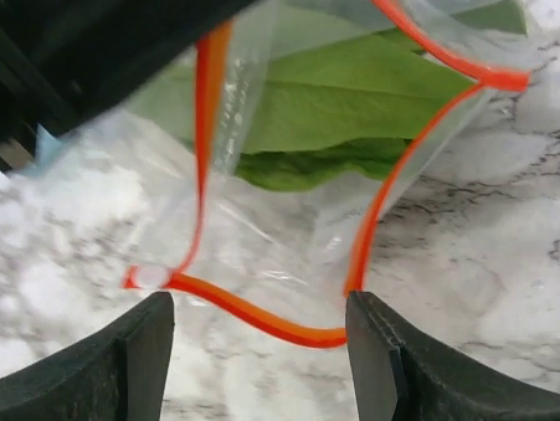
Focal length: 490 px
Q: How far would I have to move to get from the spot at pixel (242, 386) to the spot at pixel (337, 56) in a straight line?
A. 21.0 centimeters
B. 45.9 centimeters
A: A
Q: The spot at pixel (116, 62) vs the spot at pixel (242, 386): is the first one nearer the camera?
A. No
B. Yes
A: B
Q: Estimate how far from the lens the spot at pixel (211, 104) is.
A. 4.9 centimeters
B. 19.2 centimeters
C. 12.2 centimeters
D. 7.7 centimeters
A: B
